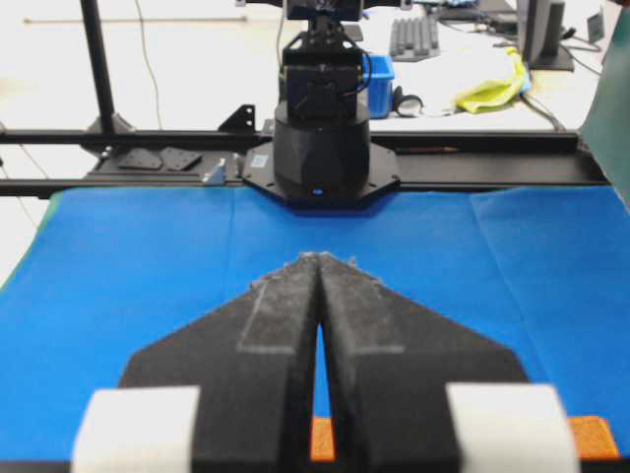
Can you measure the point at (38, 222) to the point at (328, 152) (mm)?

~364 millimeters

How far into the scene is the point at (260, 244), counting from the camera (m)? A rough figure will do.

~0.70 meters

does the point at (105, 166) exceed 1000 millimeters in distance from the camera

No

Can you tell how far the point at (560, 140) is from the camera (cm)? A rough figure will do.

~87 centimeters

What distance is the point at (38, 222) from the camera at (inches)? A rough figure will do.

~31 inches

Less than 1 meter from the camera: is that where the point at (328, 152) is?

Yes

